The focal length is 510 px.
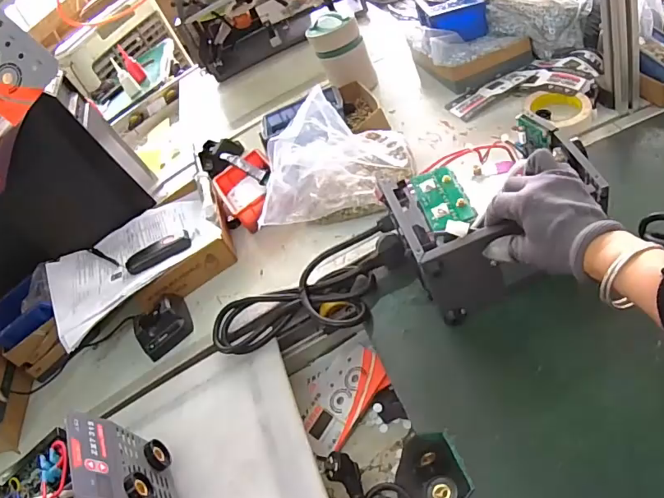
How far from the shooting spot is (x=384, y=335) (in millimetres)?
574

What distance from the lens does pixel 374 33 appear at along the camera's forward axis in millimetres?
1227

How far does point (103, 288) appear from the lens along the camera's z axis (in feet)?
2.583

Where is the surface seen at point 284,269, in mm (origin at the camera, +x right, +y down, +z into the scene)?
(-69, 28, 725)

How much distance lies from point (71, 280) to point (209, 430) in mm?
405

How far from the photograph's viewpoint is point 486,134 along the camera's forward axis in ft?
2.412

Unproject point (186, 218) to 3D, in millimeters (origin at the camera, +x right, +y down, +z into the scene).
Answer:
(-256, -58, 865)

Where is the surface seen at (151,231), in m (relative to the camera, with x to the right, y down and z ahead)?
(-0.320, -0.040, 0.858)

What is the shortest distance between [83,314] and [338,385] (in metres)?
0.427

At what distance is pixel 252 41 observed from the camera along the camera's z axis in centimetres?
137.9

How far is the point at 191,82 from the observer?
1.432 metres

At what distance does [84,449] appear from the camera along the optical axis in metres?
0.462

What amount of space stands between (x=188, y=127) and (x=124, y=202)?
46.3 centimetres

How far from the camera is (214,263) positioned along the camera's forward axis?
76.7 centimetres

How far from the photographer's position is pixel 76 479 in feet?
1.385
